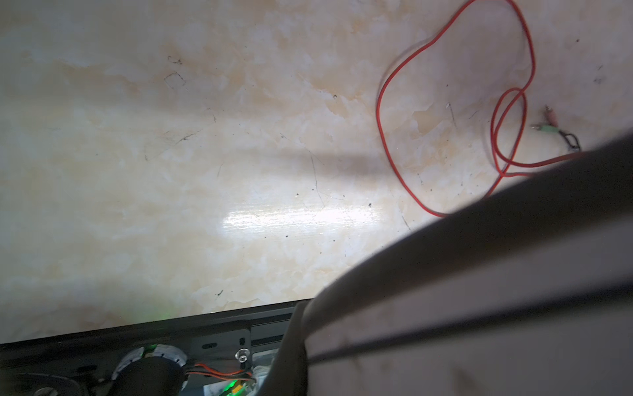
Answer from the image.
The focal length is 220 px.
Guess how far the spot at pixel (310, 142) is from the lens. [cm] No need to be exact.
approximately 23 centimetres

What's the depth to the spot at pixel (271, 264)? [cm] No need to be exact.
approximately 26 centimetres

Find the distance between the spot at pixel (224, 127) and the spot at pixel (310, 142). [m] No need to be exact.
approximately 0.08 metres

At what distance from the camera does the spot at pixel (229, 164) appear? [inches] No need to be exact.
approximately 9 inches

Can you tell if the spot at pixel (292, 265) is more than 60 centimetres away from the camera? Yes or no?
no

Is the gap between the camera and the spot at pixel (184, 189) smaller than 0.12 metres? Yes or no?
no

